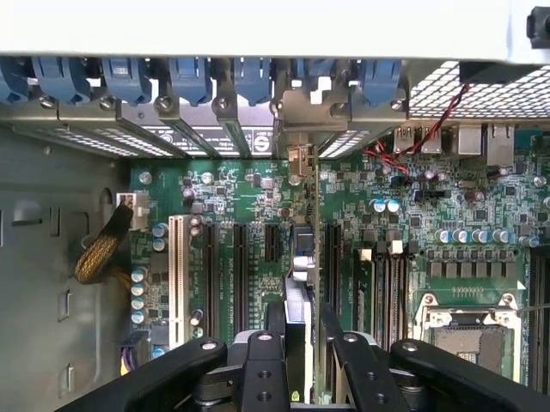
How far is the surface at <136, 97> away from the surface at <253, 265>? Roughly is fine.
14 centimeters
how far apart the surface at <47, 23> and the surface at <522, 342>
Roughly is fine.
30 centimeters
Estimate how far from the lens the surface at <136, 97> is. Roughly is fine.
11 centimeters
does the surface at <358, 167> sit closer to the lens than the surface at <192, 33> does
Yes or no?
no
how far apart the surface at <90, 210> and the surface at <358, 167>
Roughly is fine.
17 centimeters
depth of the surface at <522, 342>
Roughly is fine.
23 centimeters
quick check: the surface at <253, 265> or the surface at <47, 23> closer to cam?
the surface at <47, 23>
Compute the depth of the surface at <90, 210> in camera coordinates. Roughly is fine.
19 centimeters
